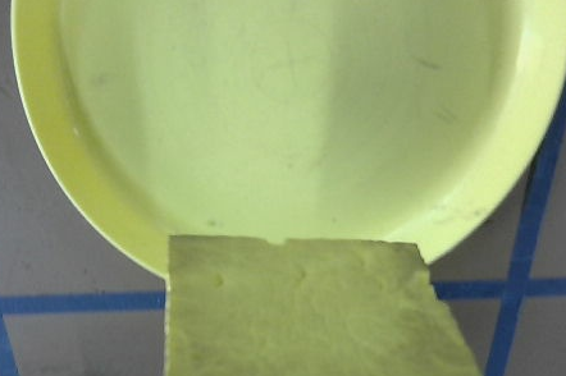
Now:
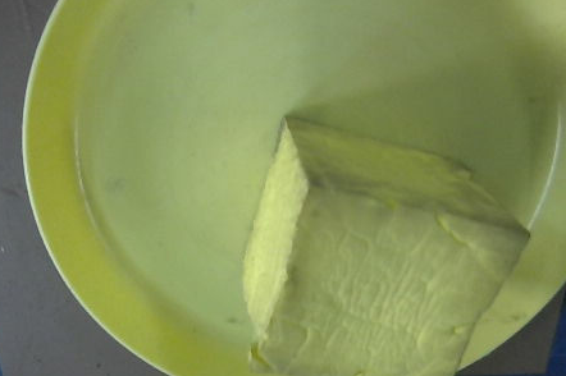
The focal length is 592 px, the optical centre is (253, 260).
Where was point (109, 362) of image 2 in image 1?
[95, 267]
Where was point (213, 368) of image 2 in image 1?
hidden
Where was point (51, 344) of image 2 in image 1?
[39, 248]
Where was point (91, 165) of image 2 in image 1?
[77, 60]
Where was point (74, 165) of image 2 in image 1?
[61, 58]
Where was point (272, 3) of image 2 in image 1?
out of view
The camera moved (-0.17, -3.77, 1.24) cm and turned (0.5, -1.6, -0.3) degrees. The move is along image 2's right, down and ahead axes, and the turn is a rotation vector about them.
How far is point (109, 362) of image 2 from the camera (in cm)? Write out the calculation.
Same point in image 1: (95, 267)
Lens distortion: small
Without the rotation = (95, 267) rotated by (-0.5, 1.6, 0.3) degrees = (113, 271)
Shift in y = 271 - 362 = -91 px
Pixels from centre = 271 - 260 = 11 px
Depth = (focal length * move down - pixels from centre * move ahead) / shift = (592 * (-3.77) - 11 * 1.24) / (-91) = (-2231.84 - 13.64) / (-91) = -2245.48 / (-91) = 24.7 cm
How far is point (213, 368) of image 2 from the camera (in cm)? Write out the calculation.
Same point in image 1: hidden, so can't triangulate
Depth by eye ~ 23.1 cm
